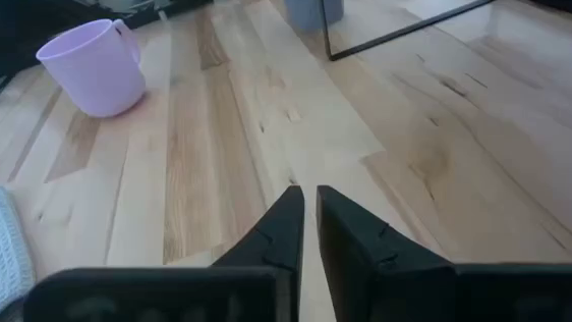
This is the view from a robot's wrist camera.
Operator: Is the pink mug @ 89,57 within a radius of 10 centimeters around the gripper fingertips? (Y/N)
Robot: N.
